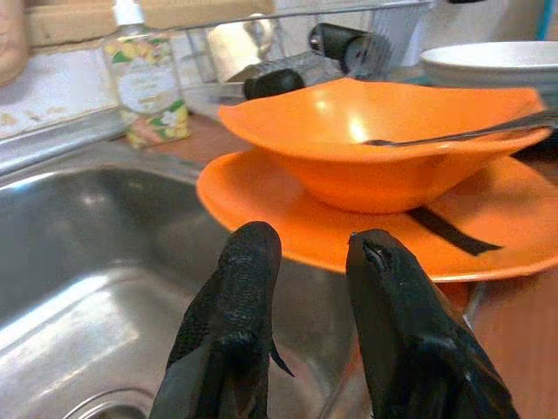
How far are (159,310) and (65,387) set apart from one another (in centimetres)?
10.6

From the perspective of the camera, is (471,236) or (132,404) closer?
(471,236)

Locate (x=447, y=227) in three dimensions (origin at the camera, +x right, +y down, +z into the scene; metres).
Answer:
(0.095, 0.010, 0.202)

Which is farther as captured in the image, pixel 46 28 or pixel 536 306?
pixel 46 28

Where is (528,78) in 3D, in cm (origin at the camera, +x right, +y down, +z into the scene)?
(20.3, -10.7, 28.6)

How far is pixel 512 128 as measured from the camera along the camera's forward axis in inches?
7.41

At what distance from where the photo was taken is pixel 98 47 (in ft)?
1.527

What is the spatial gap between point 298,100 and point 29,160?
0.321 meters

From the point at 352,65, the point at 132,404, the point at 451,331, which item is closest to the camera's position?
the point at 451,331

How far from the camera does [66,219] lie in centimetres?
38.2

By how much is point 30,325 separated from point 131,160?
20.6 cm

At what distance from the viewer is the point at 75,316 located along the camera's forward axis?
0.390m

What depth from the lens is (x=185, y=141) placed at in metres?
0.428

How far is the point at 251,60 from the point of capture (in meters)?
0.506

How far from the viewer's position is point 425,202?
0.215 meters

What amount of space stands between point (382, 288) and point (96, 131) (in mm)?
475

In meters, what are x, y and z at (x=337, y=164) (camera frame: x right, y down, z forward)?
(0.025, -0.020, 0.159)

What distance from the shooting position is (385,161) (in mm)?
146

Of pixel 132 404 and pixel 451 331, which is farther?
pixel 132 404

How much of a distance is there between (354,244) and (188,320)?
5.0cm

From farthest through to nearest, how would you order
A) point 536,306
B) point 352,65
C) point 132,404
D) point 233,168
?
1. point 352,65
2. point 132,404
3. point 233,168
4. point 536,306

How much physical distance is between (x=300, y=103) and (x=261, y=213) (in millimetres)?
122

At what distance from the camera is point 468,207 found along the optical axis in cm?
21.9
